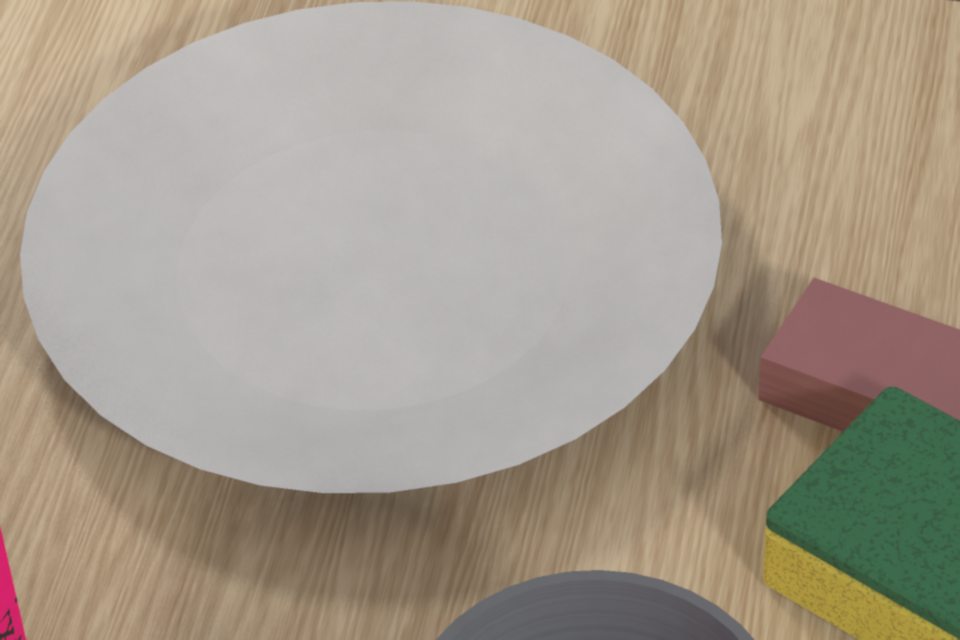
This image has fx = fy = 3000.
| spatial distance the surface at (238,201) to the plate near (371,247) | 46 mm. |
| 3D distance between the surface at (910,190) and the surface at (925,297) | 46 mm. |
| the surface at (925,297) distance from viewpoint | 883 mm. |
| camera range to the plate near (371,247) | 899 mm. |
| lens-to-surface at (327,263) distance | 895 mm. |
| additional distance the surface at (238,201) beyond the surface at (891,524) | 131 mm. |
| the surface at (345,30) observed depth | 949 mm. |
| straight-line distance the surface at (345,30) to the surface at (327,263) | 93 mm. |
